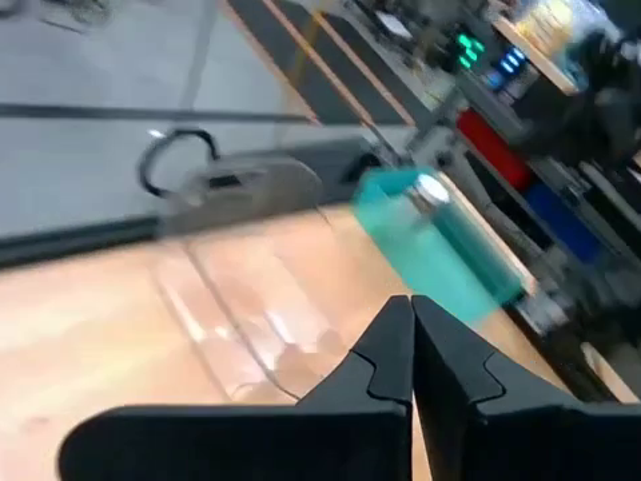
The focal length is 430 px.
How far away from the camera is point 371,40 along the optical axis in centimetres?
403.9

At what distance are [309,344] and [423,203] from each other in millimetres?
259

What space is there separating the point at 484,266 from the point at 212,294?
459mm

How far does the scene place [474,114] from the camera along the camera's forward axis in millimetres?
2312

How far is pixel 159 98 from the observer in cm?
198.3

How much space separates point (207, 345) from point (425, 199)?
0.345 meters

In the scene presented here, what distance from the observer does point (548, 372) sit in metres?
0.647

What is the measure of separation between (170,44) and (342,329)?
2262mm

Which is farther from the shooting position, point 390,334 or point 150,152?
point 150,152

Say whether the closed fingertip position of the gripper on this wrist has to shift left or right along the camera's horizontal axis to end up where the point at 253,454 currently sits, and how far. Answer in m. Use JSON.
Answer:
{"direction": "left", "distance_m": 0.026}

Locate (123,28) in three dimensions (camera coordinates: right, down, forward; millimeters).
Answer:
(-945, -1024, 2188)

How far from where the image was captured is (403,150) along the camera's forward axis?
2.665 meters

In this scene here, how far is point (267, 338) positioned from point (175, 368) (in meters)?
0.095

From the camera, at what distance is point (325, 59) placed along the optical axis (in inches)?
125.66

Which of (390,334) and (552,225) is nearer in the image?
(390,334)

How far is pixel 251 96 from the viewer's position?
2381 millimetres

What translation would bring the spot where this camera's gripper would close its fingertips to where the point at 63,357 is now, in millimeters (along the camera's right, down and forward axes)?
(-214, 68, 237)

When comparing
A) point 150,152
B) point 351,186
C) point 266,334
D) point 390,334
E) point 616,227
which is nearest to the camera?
point 390,334

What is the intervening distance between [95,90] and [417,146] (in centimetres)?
166.4

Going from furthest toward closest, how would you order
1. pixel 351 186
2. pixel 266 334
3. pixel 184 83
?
pixel 184 83 → pixel 351 186 → pixel 266 334

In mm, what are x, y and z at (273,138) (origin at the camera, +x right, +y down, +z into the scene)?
(-234, -517, 2232)

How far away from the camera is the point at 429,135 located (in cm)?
252.8

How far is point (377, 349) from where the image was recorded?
74 mm

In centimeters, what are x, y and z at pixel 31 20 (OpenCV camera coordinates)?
(-117.6, -90.0, 189.0)

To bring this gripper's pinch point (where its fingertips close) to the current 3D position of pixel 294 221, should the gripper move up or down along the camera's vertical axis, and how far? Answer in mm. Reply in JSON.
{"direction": "up", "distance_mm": 46}

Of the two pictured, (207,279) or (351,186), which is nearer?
(207,279)

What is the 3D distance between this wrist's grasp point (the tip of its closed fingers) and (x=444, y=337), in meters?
0.030
